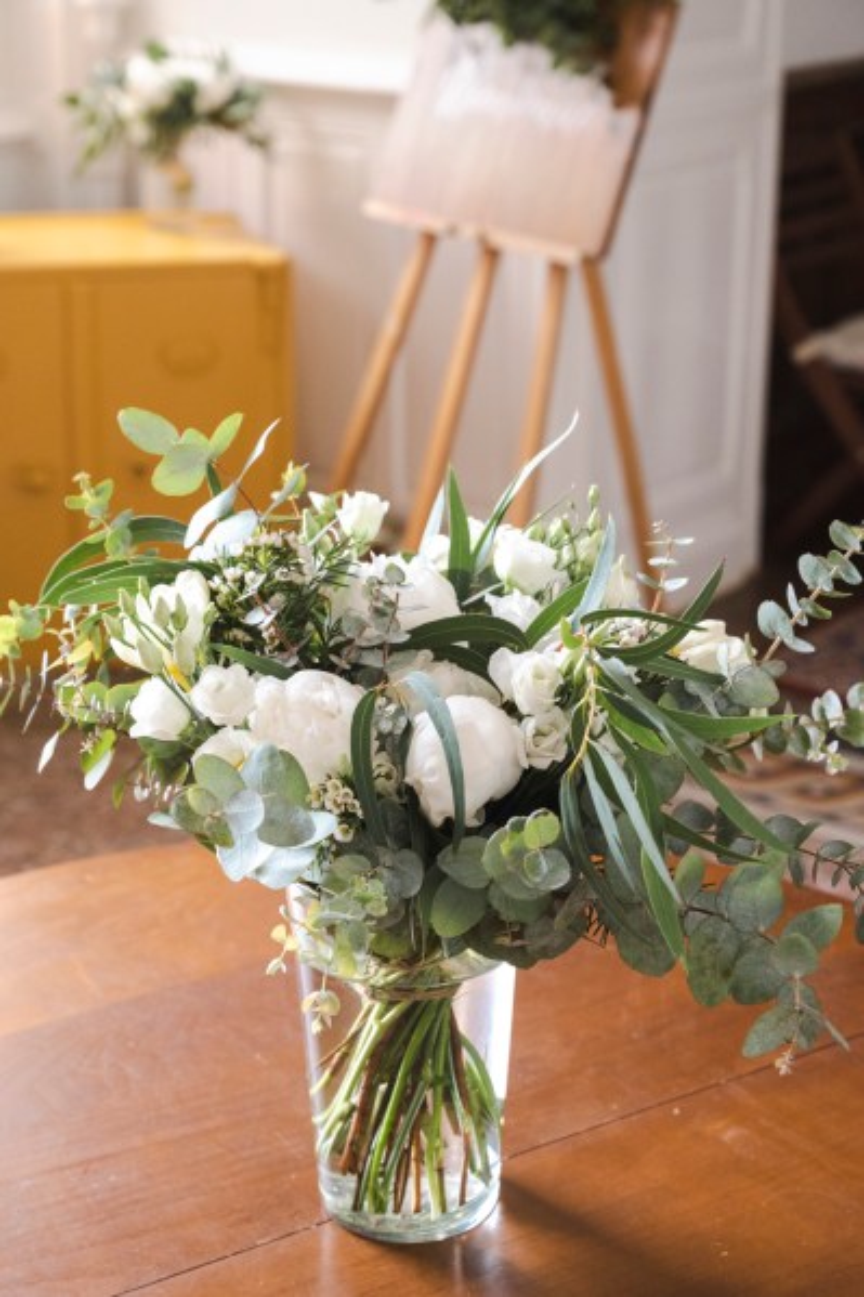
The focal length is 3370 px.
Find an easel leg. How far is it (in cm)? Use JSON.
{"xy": [618, 410], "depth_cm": 491.4}
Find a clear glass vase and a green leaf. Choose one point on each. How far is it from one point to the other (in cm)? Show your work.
Clear glass vase: pixel (408, 1094), depth ≈ 222.4 cm
Green leaf: pixel (650, 856), depth ≈ 199.2 cm
Gap across the image ≈ 22.4 cm
Depth gap = 222.4 - 199.2 = 23.2 cm
Straight-line distance = sqrt(gap across the image^2 + depth gap^2) = sqrt(22.4^2 + 23.2^2) = 32.2 cm
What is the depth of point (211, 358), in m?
5.175
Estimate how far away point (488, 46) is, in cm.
482.3
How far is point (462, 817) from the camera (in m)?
2.067
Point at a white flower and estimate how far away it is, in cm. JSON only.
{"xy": [475, 752], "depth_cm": 207.1}
